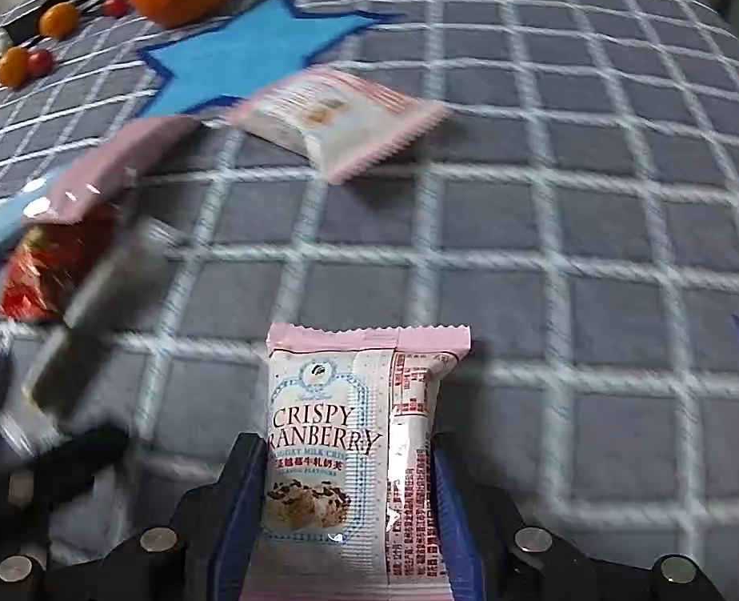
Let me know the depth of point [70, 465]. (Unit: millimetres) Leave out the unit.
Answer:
106
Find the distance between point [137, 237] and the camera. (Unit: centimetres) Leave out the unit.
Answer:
18
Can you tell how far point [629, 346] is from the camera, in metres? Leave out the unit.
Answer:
0.13
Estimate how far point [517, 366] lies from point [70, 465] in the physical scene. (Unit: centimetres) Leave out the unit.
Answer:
13
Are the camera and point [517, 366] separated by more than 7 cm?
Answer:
yes
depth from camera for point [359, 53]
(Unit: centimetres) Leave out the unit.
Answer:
23
